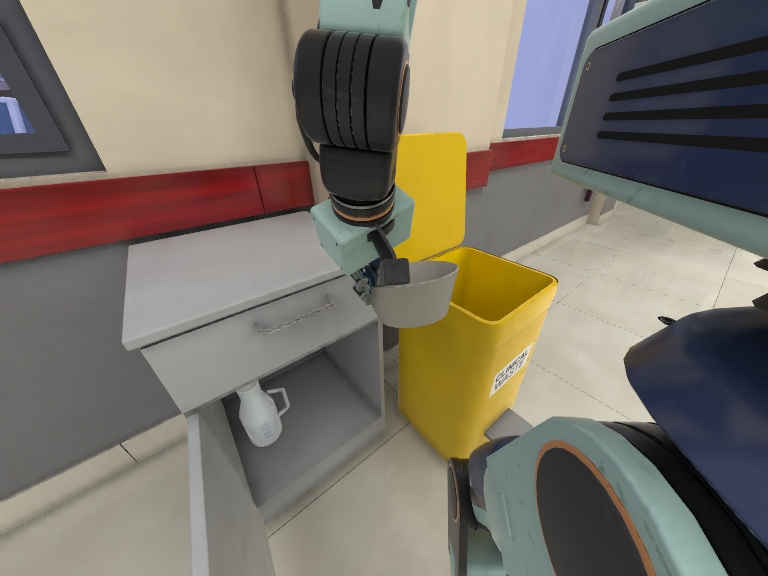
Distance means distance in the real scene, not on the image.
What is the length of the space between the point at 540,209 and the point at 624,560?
2398mm

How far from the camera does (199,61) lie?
632 millimetres

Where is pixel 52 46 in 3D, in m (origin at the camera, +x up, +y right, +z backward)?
(0.453, -0.622, -0.505)

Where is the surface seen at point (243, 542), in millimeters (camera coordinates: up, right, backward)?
(-440, -243, -465)

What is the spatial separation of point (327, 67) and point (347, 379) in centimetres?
103.9

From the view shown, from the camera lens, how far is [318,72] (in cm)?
16.1

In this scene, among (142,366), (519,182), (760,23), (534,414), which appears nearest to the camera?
(760,23)

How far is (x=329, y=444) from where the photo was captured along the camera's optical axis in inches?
33.52

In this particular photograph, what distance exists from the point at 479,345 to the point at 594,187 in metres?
0.497

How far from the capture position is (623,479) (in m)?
0.110

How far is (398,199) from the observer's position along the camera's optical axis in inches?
10.97

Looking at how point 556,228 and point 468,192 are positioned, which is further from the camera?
point 556,228

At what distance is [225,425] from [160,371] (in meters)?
0.517

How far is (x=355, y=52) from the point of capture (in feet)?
0.517

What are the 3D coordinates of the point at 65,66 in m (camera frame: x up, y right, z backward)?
(0.430, -0.618, -0.522)

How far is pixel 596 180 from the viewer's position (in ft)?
0.476

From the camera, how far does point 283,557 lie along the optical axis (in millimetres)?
703

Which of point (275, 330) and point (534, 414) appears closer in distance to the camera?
point (275, 330)

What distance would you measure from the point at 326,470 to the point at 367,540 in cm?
21.1

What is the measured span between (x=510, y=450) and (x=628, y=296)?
6.810 ft

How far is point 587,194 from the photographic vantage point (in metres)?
2.498

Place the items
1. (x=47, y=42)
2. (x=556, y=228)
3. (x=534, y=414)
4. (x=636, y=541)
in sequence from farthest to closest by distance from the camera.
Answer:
(x=556, y=228) → (x=534, y=414) → (x=47, y=42) → (x=636, y=541)

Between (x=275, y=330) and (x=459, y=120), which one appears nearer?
(x=275, y=330)
